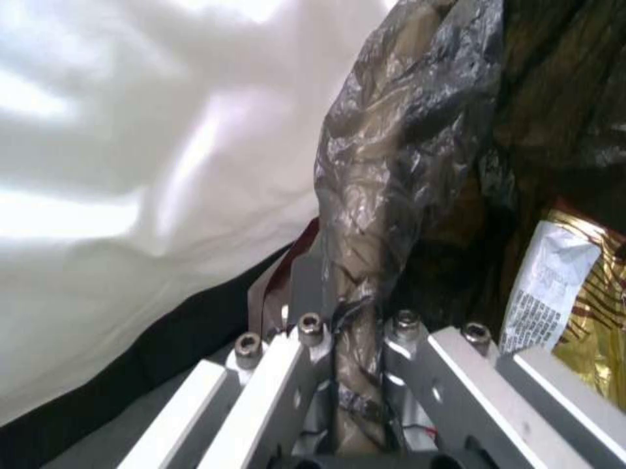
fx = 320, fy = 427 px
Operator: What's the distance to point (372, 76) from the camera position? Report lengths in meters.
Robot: approximately 0.118m
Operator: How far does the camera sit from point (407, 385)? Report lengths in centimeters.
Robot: approximately 9.9cm
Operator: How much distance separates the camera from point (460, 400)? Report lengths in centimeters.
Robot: approximately 7.6cm
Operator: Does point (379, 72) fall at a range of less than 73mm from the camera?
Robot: no
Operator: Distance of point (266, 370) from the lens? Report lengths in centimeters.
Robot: approximately 8.4cm
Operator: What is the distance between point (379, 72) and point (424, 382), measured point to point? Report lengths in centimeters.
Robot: approximately 8.1cm
